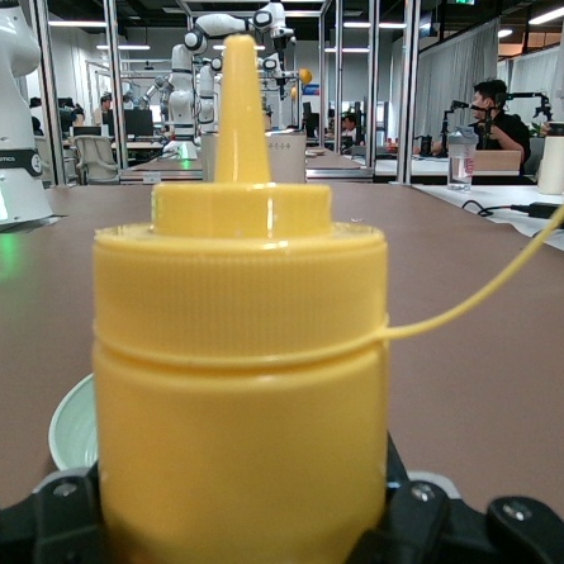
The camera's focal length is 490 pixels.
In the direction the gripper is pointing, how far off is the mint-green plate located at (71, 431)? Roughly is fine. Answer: 115mm
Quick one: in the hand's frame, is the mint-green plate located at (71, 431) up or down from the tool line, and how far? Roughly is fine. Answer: Down by 52mm
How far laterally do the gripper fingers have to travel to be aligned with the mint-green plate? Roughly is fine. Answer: Left by 117mm
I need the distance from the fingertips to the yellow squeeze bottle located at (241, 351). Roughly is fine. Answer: 93mm
